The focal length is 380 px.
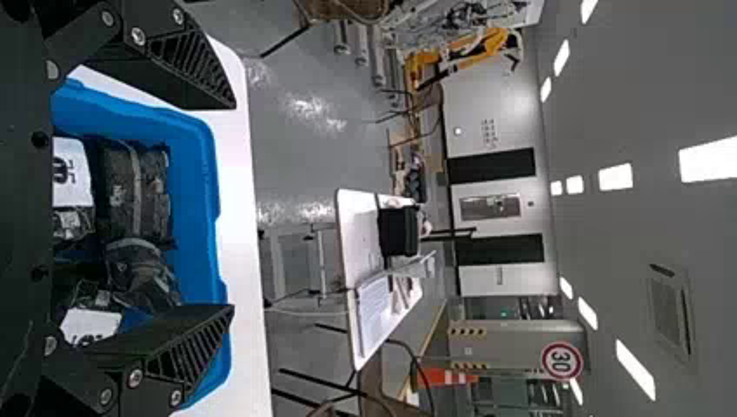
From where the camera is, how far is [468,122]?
9611 mm

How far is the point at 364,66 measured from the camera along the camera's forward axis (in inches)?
160.98

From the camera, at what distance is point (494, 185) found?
9.607 metres

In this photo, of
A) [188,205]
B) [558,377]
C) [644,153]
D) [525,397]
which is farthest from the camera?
[525,397]

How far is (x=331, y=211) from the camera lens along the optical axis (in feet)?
9.670

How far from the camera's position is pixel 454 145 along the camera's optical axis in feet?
32.027

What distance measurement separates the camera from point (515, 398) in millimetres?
9538

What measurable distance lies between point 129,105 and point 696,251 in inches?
156.10

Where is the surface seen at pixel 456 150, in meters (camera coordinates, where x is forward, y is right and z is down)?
(9.761, 2.262, -1.477)

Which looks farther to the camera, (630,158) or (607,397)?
(607,397)

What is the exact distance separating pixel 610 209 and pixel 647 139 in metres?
1.611

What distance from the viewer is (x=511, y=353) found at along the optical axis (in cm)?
746.7

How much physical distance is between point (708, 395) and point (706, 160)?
77.32 inches

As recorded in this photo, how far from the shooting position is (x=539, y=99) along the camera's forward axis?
29.636 feet

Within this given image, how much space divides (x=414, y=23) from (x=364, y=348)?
14.904 feet

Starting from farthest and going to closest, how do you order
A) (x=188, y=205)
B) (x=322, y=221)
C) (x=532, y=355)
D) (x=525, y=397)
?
(x=525, y=397), (x=532, y=355), (x=322, y=221), (x=188, y=205)

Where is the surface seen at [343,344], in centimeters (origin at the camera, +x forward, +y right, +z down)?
(281.9, -19.3, 103.6)

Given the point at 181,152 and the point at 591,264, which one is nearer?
the point at 181,152

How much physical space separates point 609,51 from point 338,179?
384.0 cm

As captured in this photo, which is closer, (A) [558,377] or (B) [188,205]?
(B) [188,205]

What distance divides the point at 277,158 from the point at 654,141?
3583 millimetres

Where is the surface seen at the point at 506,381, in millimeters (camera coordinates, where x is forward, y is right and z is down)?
(9609, 3537, 4490)

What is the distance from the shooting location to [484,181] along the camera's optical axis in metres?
9.666
